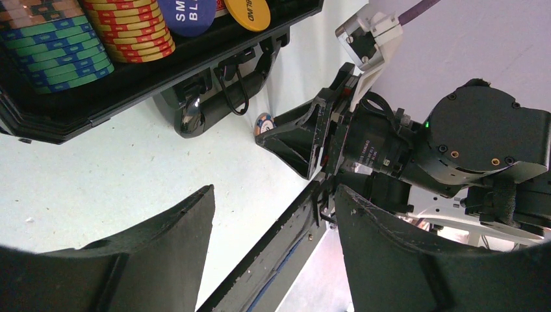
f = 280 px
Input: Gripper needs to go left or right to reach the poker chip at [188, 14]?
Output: That's left.
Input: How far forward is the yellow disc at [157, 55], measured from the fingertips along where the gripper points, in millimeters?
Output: 70 mm in the pointing direction.
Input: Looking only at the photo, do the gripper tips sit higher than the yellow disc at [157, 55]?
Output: No.
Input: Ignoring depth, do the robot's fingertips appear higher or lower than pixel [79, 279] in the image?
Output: In the image, the robot's fingertips appear higher than pixel [79, 279].
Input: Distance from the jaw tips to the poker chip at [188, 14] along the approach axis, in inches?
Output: Approx. 4.6 in.
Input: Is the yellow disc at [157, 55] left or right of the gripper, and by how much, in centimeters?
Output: Should be 6.9 cm left.
